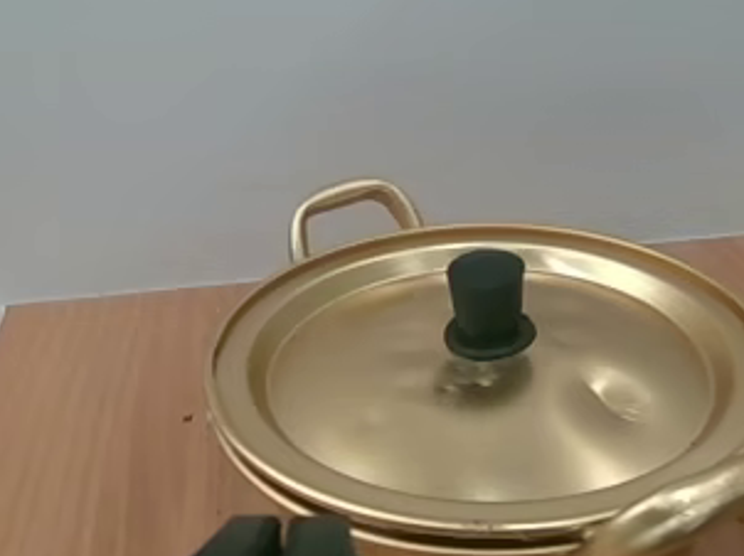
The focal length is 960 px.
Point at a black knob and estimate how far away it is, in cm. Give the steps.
Pixel: (491, 328)
Endpoints: (491, 249), (491, 357)
Size in the image = 357 - 249 = 108 px
Physical size ~ 3.2 cm
Depth = focal length * physical size / size in the image = 960 * 3.2 / 108 = 28.4 cm
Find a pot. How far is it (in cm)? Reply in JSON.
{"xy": [530, 407], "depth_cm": 26.3}
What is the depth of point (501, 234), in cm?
35.7
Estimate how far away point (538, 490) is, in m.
0.238
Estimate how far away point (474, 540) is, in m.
0.225
